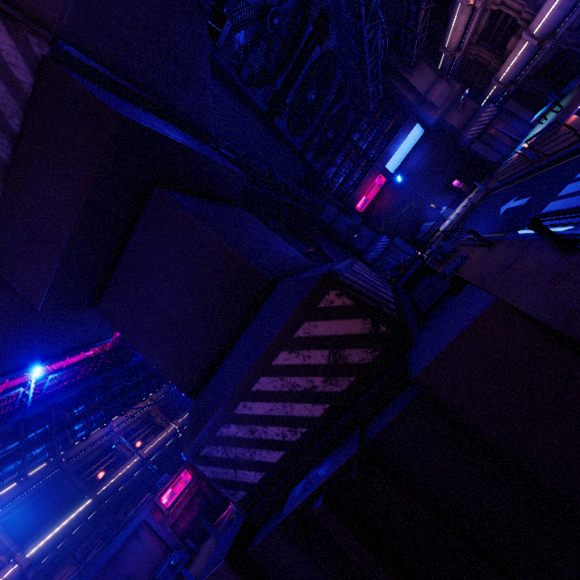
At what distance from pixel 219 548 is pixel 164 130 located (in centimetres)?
502

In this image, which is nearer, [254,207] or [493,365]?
[493,365]

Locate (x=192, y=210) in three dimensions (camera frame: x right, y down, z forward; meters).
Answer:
(-1.16, -0.95, 3.46)

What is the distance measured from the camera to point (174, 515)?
72.6 feet

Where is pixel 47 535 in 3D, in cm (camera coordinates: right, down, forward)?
(-1725, 1745, 2064)

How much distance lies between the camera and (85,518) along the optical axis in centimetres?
2280

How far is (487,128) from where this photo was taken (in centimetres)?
2347

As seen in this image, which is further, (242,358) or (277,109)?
(277,109)

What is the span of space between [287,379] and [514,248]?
398 inches

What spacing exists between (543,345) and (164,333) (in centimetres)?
368

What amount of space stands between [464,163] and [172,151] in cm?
3109

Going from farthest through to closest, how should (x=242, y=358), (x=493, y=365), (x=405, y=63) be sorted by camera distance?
(x=405, y=63) > (x=242, y=358) > (x=493, y=365)

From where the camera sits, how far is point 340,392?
8.77ft

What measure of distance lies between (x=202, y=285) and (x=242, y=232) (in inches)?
40.2

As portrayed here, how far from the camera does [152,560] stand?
19000 mm

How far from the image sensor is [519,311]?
3.34 m

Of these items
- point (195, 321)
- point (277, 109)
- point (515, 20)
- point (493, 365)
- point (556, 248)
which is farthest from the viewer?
point (515, 20)

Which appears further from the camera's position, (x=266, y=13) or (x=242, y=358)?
(x=266, y=13)

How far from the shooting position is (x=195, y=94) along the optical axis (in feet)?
16.1

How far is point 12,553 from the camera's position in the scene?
770 inches

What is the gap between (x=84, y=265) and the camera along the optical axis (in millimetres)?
3641

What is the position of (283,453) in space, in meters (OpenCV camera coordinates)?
(-0.07, 1.67, 2.96)

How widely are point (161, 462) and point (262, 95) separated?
34067mm
